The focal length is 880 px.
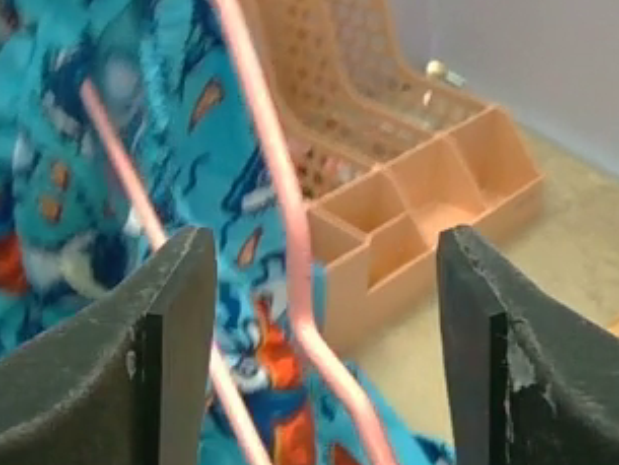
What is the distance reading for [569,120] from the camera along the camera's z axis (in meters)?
0.946

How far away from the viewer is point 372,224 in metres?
0.724

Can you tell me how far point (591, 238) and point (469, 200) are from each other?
12.0cm

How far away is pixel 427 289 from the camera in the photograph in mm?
713

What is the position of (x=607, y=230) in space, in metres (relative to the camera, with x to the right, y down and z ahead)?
(0.271, -0.002, 0.794)

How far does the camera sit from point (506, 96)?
1020 mm

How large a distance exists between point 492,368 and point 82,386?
4.9cm

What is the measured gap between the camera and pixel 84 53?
300 mm

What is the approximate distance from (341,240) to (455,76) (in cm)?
51.0

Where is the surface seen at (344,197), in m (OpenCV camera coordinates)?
(0.027, -0.028, 0.685)

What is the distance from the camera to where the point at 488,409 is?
0.110 metres

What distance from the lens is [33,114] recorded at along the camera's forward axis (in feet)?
1.029

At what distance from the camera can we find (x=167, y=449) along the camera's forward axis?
4.43 inches

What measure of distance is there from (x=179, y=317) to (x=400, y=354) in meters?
0.553

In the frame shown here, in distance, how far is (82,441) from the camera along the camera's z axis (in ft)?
0.252

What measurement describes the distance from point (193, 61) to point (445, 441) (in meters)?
0.343

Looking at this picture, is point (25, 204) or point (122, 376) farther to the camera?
point (25, 204)

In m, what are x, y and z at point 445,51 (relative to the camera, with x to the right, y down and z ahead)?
(0.171, -0.227, 1.090)

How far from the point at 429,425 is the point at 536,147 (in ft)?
1.366
